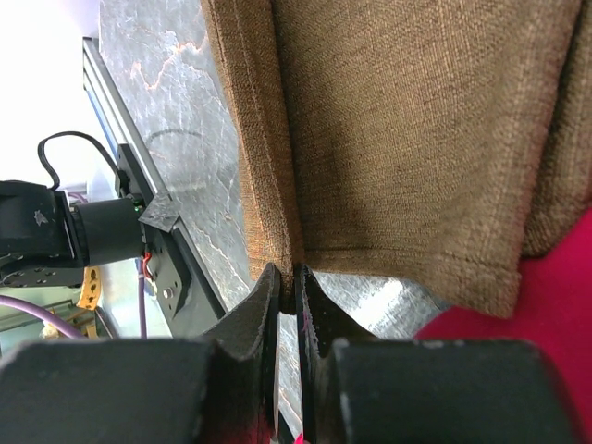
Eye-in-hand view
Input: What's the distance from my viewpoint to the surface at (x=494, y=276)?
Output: Around 9.1 centimetres.
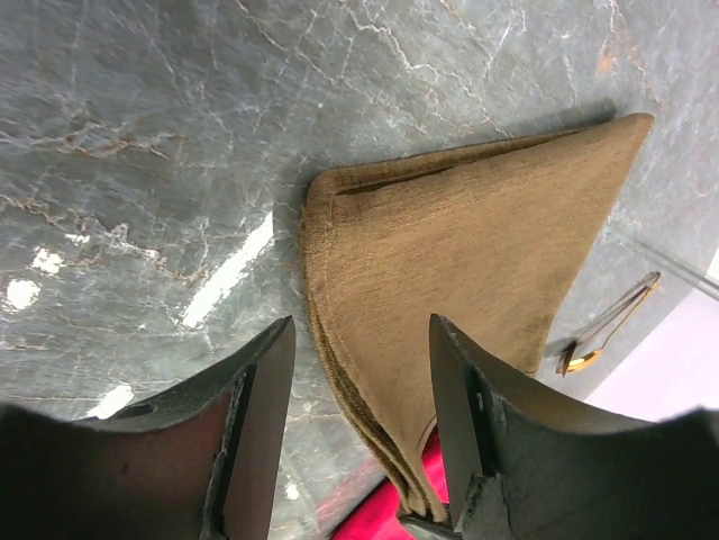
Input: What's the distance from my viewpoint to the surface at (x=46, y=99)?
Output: Around 10.5 centimetres.
